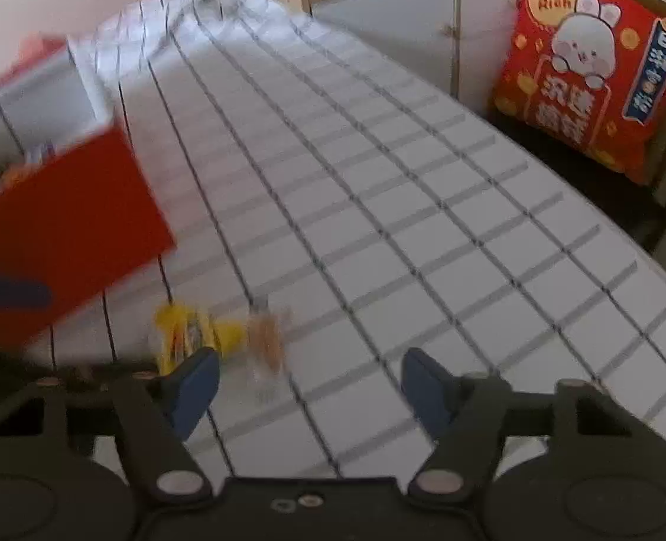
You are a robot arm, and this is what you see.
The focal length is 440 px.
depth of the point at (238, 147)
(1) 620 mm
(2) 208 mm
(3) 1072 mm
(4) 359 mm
4
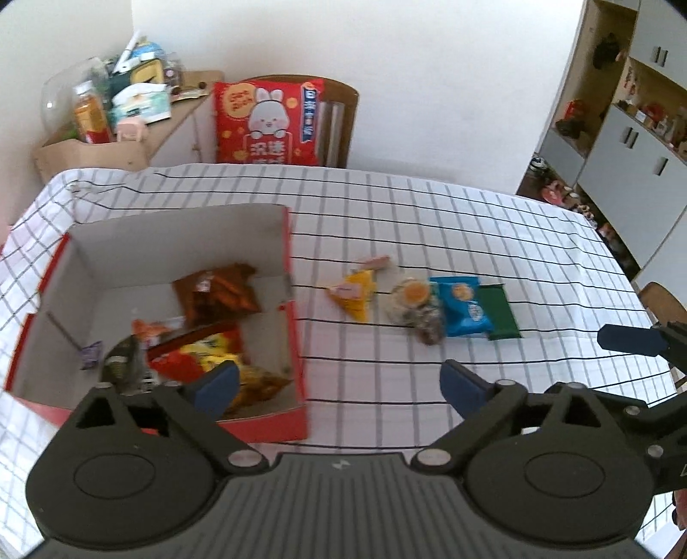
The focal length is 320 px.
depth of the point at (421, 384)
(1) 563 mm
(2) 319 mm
2
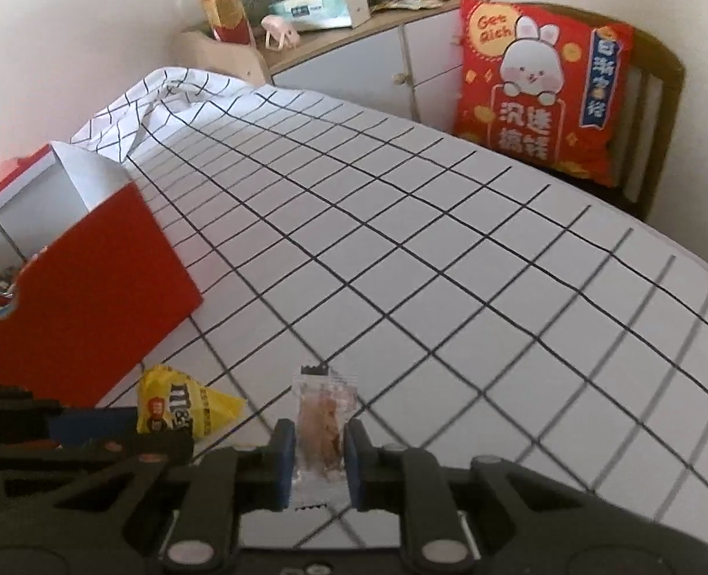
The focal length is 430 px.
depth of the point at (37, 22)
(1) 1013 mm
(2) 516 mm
2
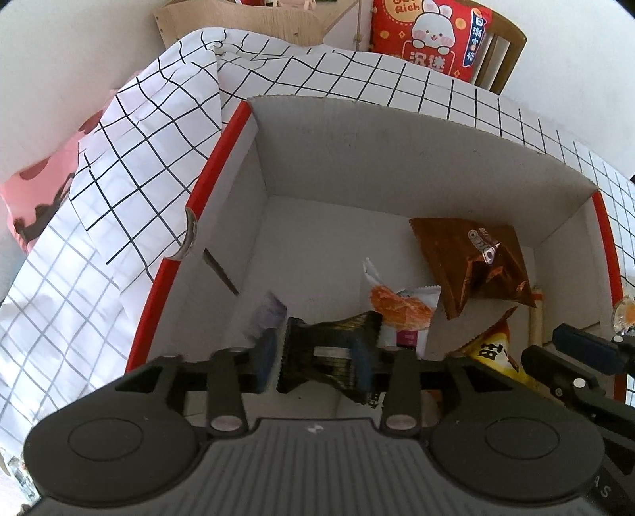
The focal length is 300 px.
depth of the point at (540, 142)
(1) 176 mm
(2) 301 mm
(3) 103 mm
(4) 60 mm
2
